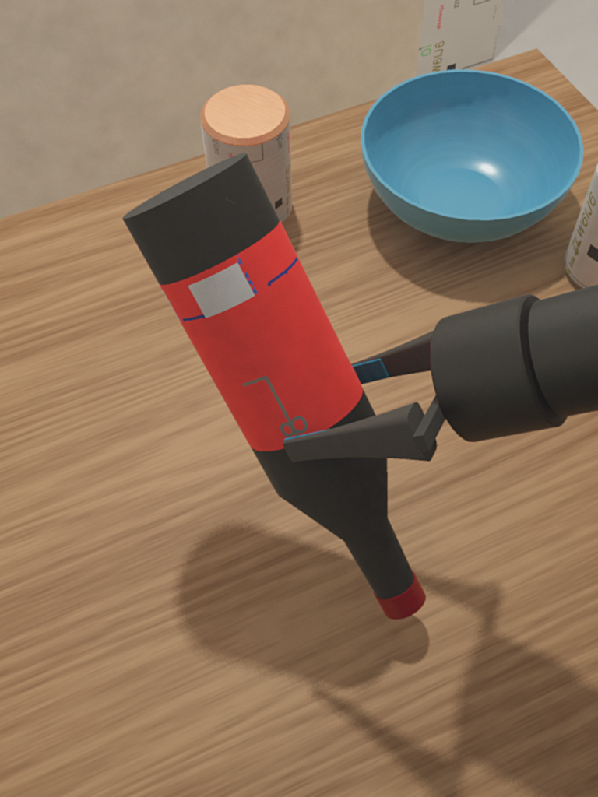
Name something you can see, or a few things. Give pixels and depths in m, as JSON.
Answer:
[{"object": "bottle", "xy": [272, 356], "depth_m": 0.474}, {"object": "bowl", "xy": [470, 153], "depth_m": 0.836}]

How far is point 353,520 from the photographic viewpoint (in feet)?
1.725

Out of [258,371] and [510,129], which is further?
[510,129]

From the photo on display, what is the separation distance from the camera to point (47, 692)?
0.576 meters

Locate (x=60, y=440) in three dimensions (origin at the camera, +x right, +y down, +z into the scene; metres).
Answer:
(-0.185, 0.033, 0.680)

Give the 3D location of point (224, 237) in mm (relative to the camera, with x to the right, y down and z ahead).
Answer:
(-38, -83, 451)

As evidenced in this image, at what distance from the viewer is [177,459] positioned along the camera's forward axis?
670 mm

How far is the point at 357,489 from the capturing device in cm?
51.0

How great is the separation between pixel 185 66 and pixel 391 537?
73.3 centimetres

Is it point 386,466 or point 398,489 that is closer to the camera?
point 386,466

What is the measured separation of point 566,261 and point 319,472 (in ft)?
1.227

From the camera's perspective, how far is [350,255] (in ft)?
2.558

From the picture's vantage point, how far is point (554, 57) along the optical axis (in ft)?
7.457

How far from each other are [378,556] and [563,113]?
0.456 m

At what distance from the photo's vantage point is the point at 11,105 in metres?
1.002

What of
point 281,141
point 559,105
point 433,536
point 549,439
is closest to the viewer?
point 433,536

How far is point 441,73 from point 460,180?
0.097 m

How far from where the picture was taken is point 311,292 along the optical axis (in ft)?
1.611
